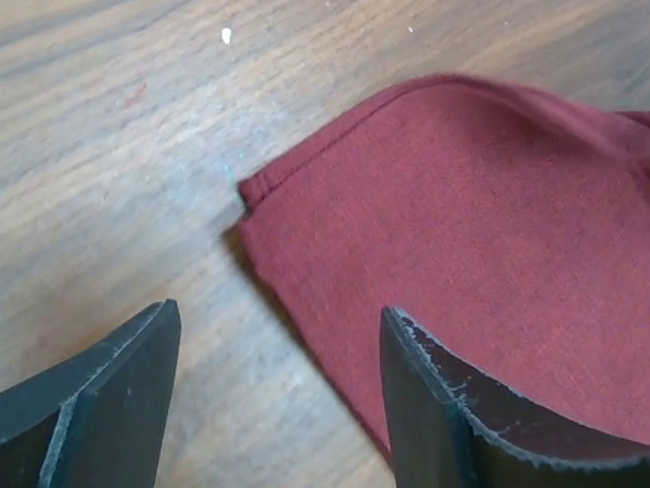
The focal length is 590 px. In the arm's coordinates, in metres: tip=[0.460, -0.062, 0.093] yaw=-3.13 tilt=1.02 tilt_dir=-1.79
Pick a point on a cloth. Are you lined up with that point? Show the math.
Cloth: at (556, 233)
Going straight down, the gripper lands at: (211, 312)
Gap right in the picture ≈ 0.171 m
Gap up in the picture ≈ 0.038 m
Picture right, in the arm's axes = (cos(yaw), sin(yaw)) = (cos(-3.13), sin(-3.13)) = (-1.000, -0.012)
Picture up, in the arm's axes = (-sin(yaw), cos(yaw)) = (0.012, -1.000)
Move = gap right * picture right + gap up * picture up = 0.171 * (-1.000, -0.012) + 0.038 * (0.012, -1.000) = (-0.171, -0.040) m
Goal = tip + move = (0.460, -0.062) + (-0.171, -0.040) = (0.289, -0.102) m
Distance to move = sqrt((-0.171)^2 + (-0.040)^2) = 0.176 m
Lined up (within 0.02 m)? 0.176 >= 0.02, so no
